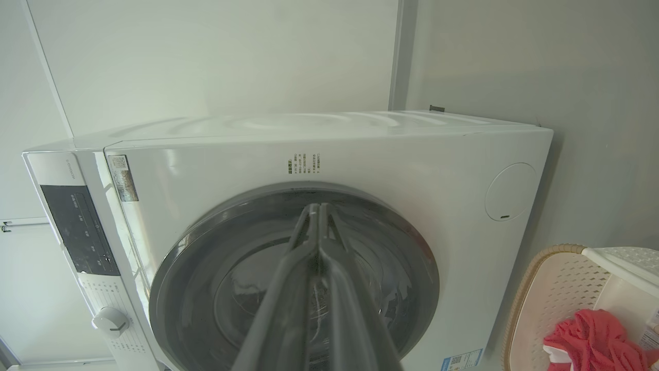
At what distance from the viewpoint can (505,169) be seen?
1.079 ft

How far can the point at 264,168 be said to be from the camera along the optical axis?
0.271 m

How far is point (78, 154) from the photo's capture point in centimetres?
26.0

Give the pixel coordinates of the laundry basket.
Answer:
[560,293]
